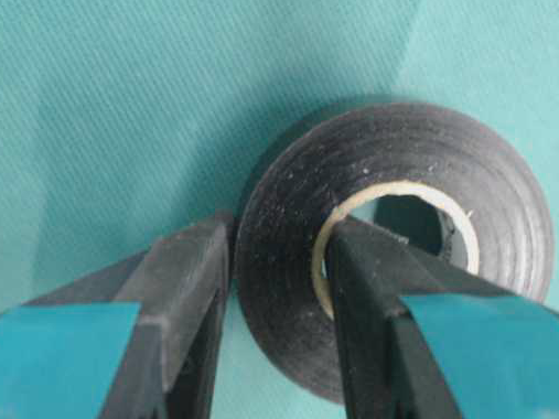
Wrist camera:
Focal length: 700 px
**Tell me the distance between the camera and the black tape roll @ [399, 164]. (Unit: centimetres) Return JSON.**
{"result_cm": 14.5}

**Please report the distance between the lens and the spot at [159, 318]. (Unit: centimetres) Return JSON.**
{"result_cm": 9.0}

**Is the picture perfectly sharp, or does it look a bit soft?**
It looks a bit soft and slightly blurry.

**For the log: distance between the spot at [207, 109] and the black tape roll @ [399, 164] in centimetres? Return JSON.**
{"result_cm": 4.7}

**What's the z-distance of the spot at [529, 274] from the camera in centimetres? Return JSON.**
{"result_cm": 15.1}

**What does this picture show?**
A close-up of a dark roll of tape on a teal surface, with two black and teal gripper fingers reaching in from the bottom edge.

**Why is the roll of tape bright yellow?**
The roll of tape isn't yellow; it is black or dark grey.

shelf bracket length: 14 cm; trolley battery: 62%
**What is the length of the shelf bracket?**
14 cm

